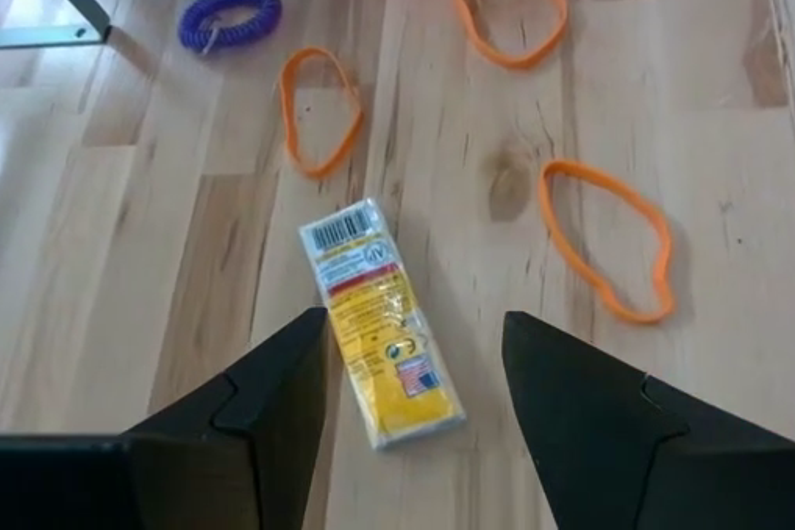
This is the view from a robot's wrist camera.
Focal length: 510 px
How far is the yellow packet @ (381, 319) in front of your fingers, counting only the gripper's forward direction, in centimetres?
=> 8.2 cm
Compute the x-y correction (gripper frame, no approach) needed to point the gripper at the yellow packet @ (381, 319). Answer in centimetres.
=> left by 0.5 cm / down by 3.7 cm
